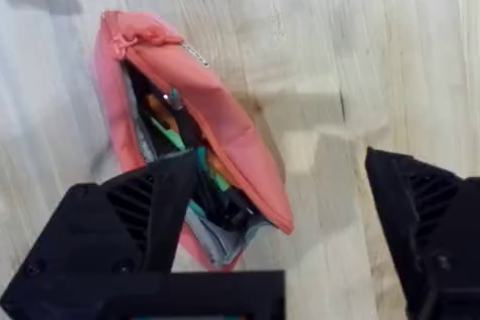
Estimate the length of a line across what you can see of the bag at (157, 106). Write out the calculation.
Actual span ≈ 21.1 cm
Edge pixels: (99, 31), (254, 232)
Apparent span = sqrt((254 - 99)^2 + (232 - 31)^2) = 254 px
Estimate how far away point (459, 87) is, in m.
0.389
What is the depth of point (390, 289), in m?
0.410
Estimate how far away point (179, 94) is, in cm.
27.2
